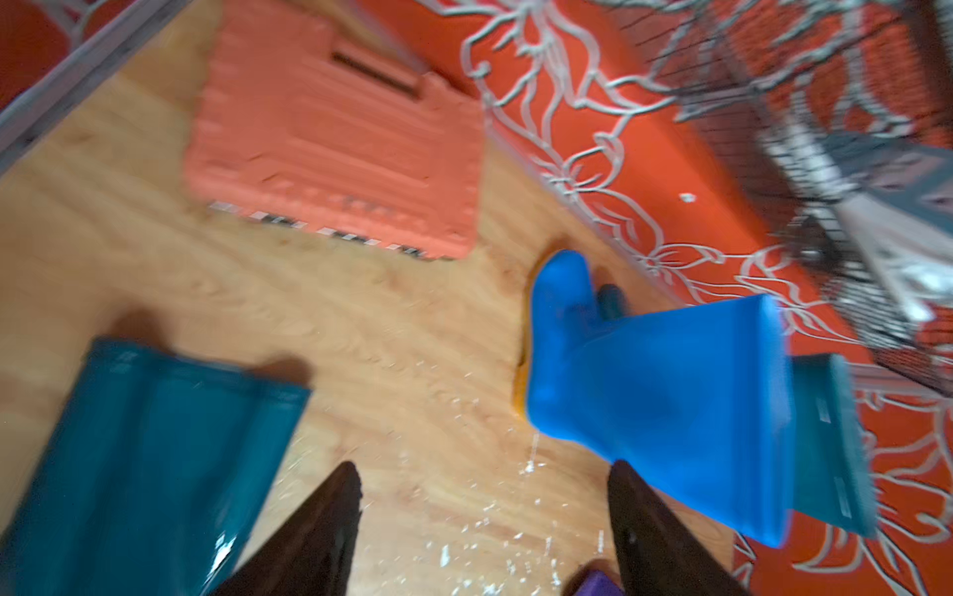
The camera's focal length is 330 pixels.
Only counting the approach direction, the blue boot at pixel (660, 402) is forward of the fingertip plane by 16.4 cm.
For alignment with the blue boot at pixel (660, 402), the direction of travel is right.
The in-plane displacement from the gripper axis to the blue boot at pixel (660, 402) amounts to 16.3 cm to the right and 13.5 cm down.
